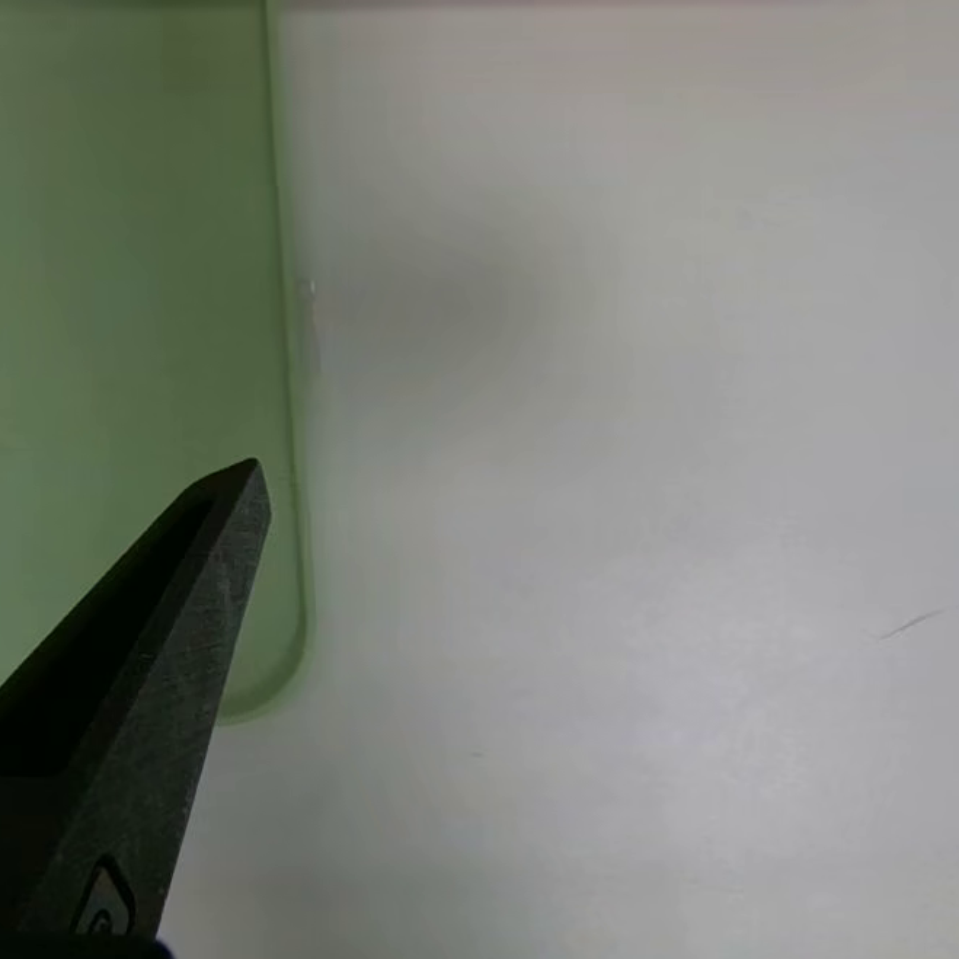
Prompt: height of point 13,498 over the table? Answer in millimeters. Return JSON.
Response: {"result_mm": 0}

